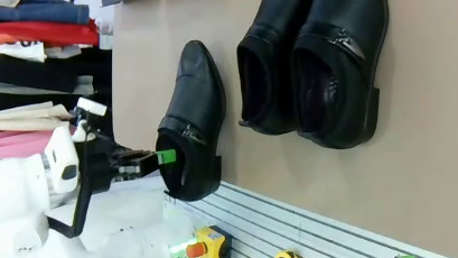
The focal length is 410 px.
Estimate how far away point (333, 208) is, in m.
0.564
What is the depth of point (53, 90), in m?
1.692
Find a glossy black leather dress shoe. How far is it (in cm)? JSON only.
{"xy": [190, 127], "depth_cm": 65.8}
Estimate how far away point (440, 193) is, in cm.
44.5
